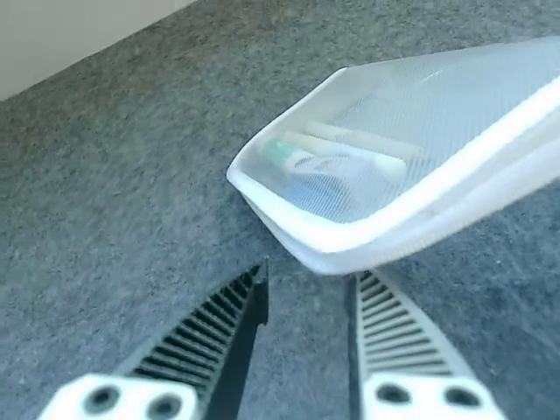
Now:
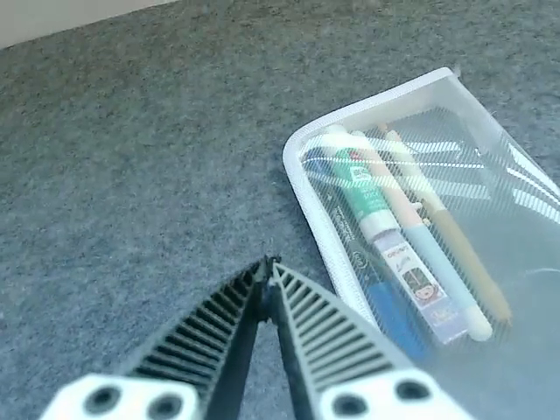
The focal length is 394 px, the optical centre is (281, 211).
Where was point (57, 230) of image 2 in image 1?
[52, 293]
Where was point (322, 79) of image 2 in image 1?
[259, 97]
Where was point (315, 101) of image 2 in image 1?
[257, 120]
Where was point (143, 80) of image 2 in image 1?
[96, 133]
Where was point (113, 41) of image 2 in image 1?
[58, 100]
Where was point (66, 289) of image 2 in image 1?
[75, 343]
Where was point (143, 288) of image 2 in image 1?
[142, 326]
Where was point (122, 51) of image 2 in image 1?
[70, 108]
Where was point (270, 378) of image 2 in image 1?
[268, 377]
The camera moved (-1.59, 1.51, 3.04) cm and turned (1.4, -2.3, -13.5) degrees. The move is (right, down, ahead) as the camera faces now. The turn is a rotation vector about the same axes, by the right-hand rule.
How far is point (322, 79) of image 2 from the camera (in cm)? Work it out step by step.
Match in image 1: (259, 97)
Lens distortion: small
Without the rotation = (259, 97) rotated by (-1.4, 2.3, 13.5) degrees = (301, 107)
Disparity in y = 107 − 79 = 28 px
Pixels from centre = 107 − 211 = -104 px
Depth = (focal length × move down − pixels from centre × move ahead) / disparity = (394 × 1.51 − (-104) × 3.04) / 28 = (594.94 − (-316.16)) / 28 = 911.1 / 28 = 32.5 cm
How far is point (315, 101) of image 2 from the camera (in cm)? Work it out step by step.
Match in image 1: (257, 120)
Lens distortion: small
Without the rotation = (257, 120) rotated by (-1.4, 2.3, 13.5) degrees = (293, 129)
Disparity in y = 129 − 101 = 28 px
Pixels from centre = 129 − 211 = -82 px
Depth = (focal length × move down − pixels from centre × move ahead) / disparity = (394 × 1.51 − (-82) × 3.04) / 28 = (594.94 − (-249.28)) / 28 = 844.22 / 28 = 30.2 cm
